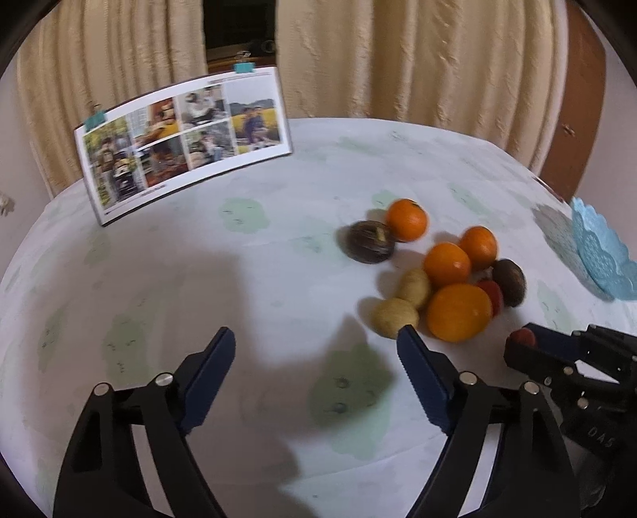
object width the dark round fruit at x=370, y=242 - 39 mm
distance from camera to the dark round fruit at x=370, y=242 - 181 mm
